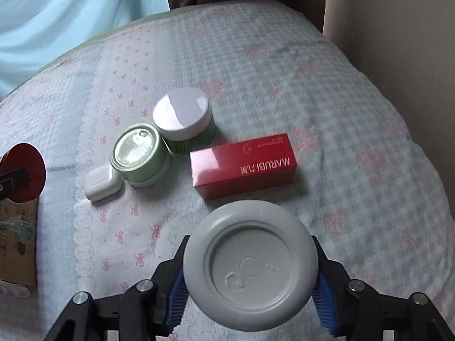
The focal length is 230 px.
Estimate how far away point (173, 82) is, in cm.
31.8
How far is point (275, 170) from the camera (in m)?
0.207
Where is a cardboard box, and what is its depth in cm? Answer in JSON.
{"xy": [263, 163], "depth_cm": 20.8}
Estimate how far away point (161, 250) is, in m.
0.214
